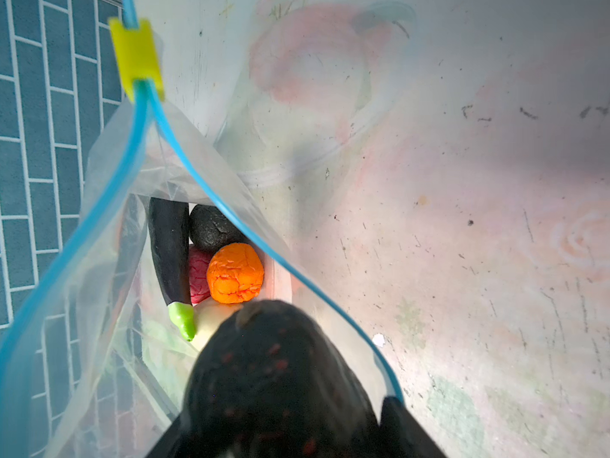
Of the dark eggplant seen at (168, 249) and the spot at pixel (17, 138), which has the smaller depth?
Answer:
the dark eggplant seen at (168, 249)
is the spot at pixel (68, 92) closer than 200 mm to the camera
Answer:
nope
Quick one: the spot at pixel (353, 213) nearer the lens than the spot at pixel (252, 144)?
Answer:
yep
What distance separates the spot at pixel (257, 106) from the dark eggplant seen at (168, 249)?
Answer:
170 mm
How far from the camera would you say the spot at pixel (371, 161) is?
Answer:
229 mm
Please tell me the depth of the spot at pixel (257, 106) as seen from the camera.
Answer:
315 mm
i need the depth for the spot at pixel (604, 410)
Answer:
148 mm
